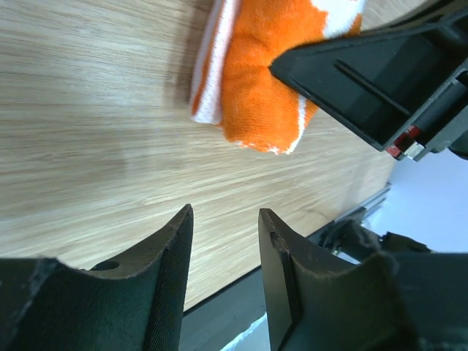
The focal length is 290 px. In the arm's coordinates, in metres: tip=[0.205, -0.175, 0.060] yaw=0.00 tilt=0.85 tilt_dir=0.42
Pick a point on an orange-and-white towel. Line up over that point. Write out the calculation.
Orange-and-white towel: at (262, 116)
Spot straight below the gripper: (167, 175)
Gap right in the picture: about 0.037 m
Gap up in the picture: about 0.039 m
Picture right, in the arm's axes = (cos(yaw), sin(yaw)) = (cos(0.00), sin(0.00)) = (1.000, 0.000)
Picture up, in the arm's axes = (-sin(yaw), cos(yaw)) = (0.000, 1.000)
Move = gap right * picture right + gap up * picture up = 0.037 * (1.000, 0.000) + 0.039 * (0.000, 1.000) = (0.037, 0.039) m
Target = tip + move = (0.205, -0.175) + (0.037, 0.039) = (0.242, -0.136) m
Length of the move = sqrt(0.037^2 + 0.039^2) = 0.054 m
Lined up already (within 0.02 m)? 0.054 >= 0.02, so no
